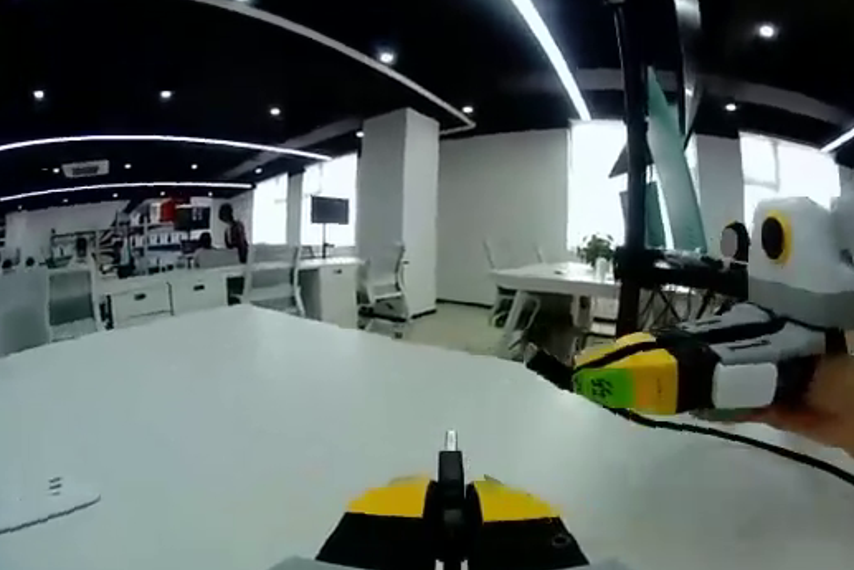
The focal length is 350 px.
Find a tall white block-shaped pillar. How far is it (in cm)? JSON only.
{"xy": [397, 177], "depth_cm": 384.9}
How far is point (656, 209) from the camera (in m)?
1.003
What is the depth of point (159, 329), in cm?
53.1
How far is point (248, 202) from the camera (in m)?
5.698
